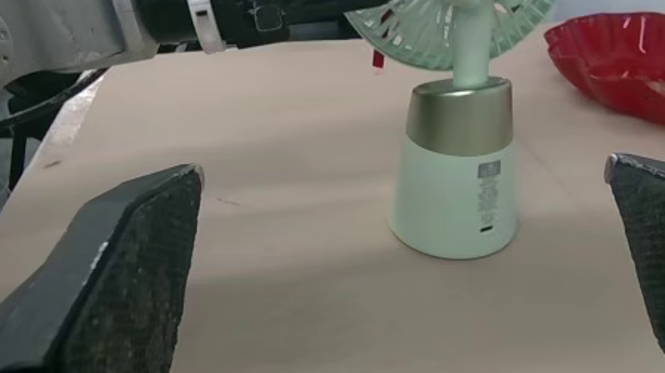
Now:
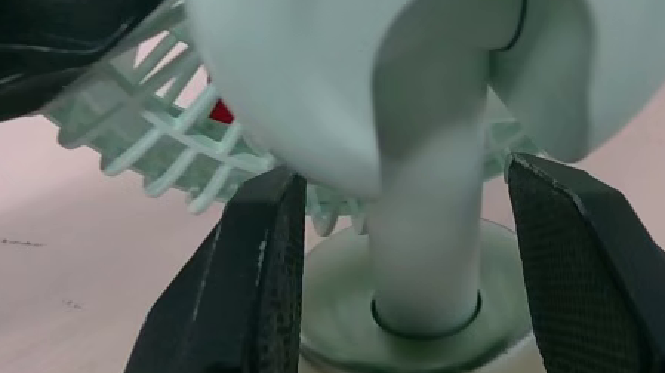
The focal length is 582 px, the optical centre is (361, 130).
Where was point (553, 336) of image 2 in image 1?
on the gripper
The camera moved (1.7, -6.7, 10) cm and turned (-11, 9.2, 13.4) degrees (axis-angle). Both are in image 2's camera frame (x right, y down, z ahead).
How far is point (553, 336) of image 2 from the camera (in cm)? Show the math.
Same point in image 1: it moves with the camera, so can't triangulate
Depth ≈ 8.7 cm
